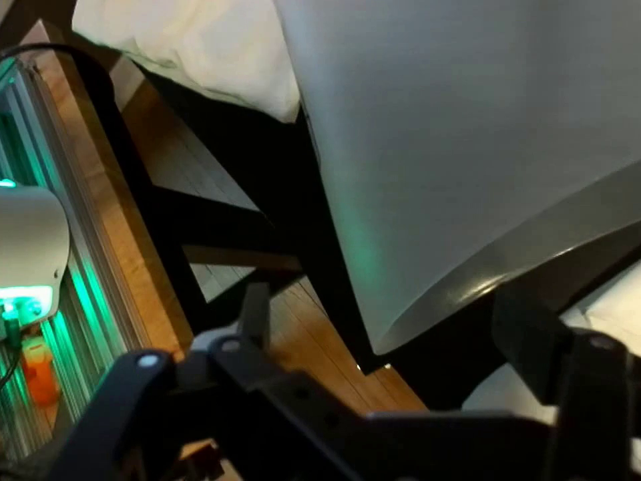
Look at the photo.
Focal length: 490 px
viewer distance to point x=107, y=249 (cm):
53.6
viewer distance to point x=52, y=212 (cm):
53.4
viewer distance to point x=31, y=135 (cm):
58.9
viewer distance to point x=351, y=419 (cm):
8.6
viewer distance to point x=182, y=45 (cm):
47.8
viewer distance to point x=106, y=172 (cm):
56.1
